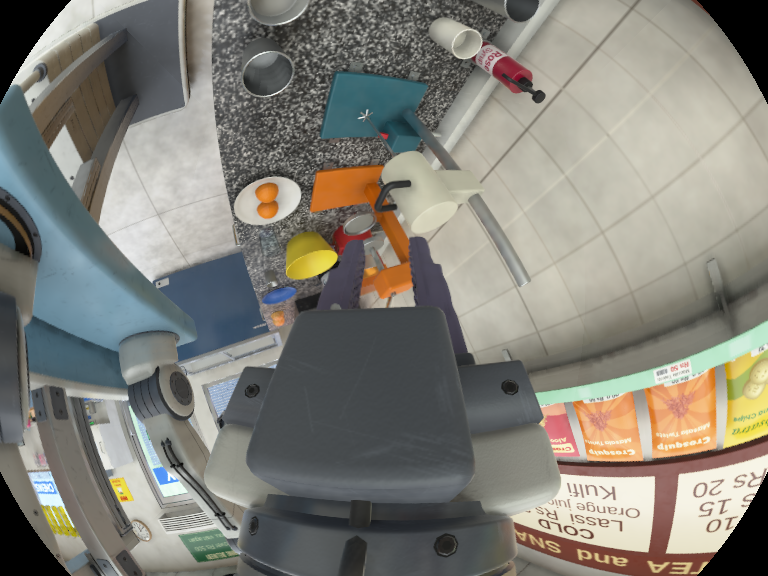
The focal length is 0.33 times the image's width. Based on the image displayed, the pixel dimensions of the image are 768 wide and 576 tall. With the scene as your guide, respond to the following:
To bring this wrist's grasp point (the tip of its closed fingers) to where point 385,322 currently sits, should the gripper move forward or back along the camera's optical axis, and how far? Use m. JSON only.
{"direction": "back", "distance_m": 0.119}

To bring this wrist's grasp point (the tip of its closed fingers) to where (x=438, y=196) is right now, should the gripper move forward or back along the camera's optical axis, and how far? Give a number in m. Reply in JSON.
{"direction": "forward", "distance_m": 0.203}

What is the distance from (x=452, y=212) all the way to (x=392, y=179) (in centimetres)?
11.6

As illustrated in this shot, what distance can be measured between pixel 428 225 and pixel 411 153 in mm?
129

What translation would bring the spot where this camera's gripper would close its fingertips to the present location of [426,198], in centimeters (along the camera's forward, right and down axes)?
(20.4, 6.3, -11.1)

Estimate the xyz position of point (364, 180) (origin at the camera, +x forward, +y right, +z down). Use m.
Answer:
(0.759, -0.062, -0.339)

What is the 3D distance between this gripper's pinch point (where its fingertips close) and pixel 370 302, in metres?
1.447

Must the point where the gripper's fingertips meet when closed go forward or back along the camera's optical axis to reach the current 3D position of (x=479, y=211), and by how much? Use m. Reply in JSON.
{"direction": "forward", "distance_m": 0.292}

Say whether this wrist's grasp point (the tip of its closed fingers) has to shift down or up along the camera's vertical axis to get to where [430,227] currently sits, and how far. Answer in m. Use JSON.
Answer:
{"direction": "up", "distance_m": 0.081}

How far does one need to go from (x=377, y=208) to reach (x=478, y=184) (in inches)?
8.88

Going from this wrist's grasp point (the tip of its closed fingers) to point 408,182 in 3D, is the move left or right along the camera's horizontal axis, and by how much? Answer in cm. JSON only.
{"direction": "right", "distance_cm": 3.6}

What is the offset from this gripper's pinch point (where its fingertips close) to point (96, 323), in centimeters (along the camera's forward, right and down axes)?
(2.3, -40.1, 7.4)

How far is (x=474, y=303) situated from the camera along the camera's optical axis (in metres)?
0.832

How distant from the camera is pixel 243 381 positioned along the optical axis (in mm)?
62

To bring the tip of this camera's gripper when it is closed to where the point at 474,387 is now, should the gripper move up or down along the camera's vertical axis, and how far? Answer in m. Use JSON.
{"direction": "down", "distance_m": 0.050}

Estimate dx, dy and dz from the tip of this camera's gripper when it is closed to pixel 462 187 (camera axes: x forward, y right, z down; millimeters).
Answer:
(272, 145, -163)

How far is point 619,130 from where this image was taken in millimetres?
285

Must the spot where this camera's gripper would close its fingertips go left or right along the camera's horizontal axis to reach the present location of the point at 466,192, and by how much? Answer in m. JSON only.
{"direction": "right", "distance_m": 0.154}

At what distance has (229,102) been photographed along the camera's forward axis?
338 millimetres

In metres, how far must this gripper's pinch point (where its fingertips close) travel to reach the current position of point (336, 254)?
0.810
